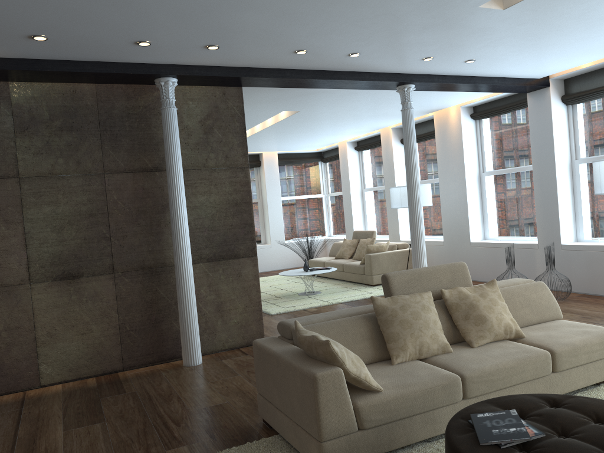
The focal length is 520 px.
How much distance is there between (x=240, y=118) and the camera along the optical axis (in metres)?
5.85

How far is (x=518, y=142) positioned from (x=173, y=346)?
6167 millimetres

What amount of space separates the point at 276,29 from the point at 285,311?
442 cm

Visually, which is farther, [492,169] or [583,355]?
[492,169]

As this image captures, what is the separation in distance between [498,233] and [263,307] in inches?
164

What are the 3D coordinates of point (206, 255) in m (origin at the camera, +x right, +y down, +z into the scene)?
(-1.03, 0.32, 5.66)

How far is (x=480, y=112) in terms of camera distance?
881 cm

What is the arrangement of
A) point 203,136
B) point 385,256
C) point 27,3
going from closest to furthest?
point 27,3
point 203,136
point 385,256

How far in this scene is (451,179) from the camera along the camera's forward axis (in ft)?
30.5

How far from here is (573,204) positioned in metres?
7.50

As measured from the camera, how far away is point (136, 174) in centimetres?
536

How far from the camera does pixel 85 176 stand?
516 cm

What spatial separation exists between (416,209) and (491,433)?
4287mm

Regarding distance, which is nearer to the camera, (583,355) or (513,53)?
(583,355)

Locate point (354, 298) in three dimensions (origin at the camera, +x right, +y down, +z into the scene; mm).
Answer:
(826, 1131, 8186)

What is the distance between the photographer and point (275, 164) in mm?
13336

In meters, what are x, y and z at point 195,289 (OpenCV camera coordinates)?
(-1.14, 0.67, 5.61)

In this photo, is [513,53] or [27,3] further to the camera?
[513,53]

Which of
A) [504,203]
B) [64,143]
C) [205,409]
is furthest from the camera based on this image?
[504,203]

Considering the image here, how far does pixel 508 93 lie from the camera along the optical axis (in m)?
8.11

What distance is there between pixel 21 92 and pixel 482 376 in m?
4.67

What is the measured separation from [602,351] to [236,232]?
3635 mm

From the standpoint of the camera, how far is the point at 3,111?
4.86 metres
